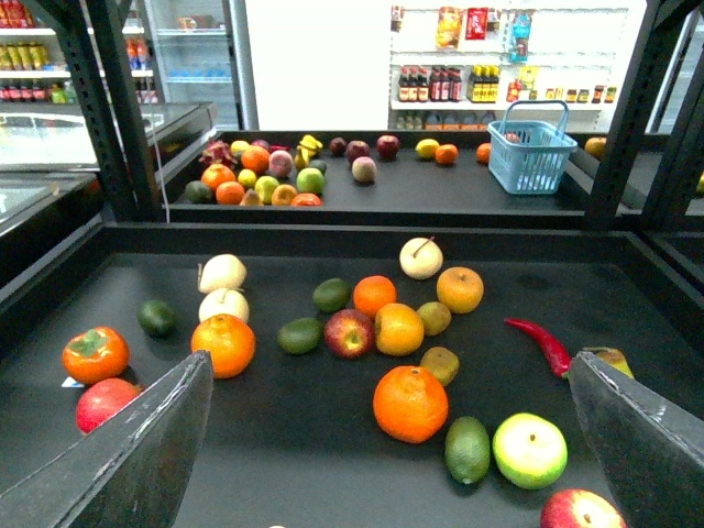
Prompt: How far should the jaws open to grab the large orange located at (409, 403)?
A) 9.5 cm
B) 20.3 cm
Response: A)

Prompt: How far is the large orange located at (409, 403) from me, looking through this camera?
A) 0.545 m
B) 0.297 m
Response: A)

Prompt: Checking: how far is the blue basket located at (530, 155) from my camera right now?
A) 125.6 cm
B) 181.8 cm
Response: A)

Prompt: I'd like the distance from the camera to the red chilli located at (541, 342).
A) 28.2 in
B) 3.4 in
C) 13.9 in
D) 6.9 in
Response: A)

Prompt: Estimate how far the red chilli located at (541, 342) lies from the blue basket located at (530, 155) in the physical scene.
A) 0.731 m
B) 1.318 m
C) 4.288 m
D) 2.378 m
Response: A)

